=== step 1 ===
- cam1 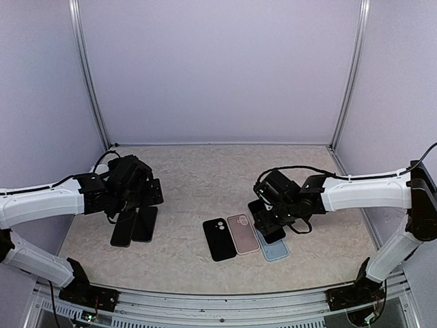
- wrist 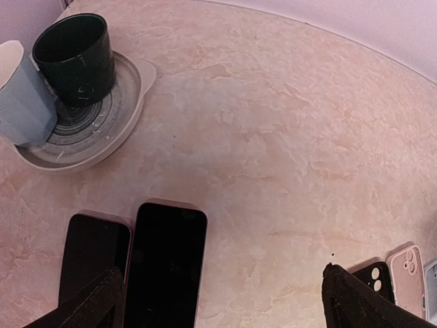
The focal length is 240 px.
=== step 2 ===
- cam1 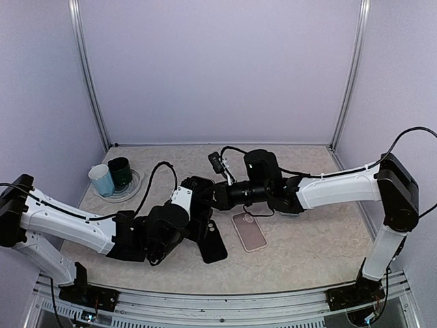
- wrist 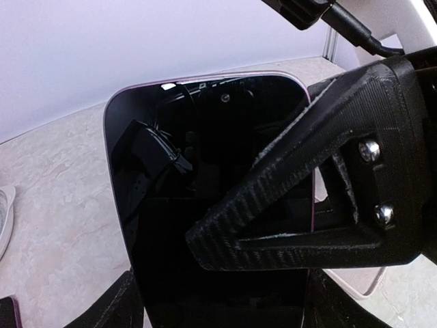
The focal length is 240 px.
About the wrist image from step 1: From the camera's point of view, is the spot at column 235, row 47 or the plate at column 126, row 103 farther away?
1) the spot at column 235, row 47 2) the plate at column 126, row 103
1
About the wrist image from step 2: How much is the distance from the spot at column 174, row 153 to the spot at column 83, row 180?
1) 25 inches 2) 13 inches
2
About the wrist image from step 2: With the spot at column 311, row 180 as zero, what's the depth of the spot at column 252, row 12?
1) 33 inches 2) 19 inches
2
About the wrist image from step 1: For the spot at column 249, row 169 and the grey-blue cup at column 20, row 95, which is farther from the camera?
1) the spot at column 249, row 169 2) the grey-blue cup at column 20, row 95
1
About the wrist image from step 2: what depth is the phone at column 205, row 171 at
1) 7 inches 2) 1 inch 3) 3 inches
3
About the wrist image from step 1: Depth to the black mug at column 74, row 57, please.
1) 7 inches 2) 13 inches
1
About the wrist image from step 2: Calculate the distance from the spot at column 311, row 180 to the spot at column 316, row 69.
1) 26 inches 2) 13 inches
1
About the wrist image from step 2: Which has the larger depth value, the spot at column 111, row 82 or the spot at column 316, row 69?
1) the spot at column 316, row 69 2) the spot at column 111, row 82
1
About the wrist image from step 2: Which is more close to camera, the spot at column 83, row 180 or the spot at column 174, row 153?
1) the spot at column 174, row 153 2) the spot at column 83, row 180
1
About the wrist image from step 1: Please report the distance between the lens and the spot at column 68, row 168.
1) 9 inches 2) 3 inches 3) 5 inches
1
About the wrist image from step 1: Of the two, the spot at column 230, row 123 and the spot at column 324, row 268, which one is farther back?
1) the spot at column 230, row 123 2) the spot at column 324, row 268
1
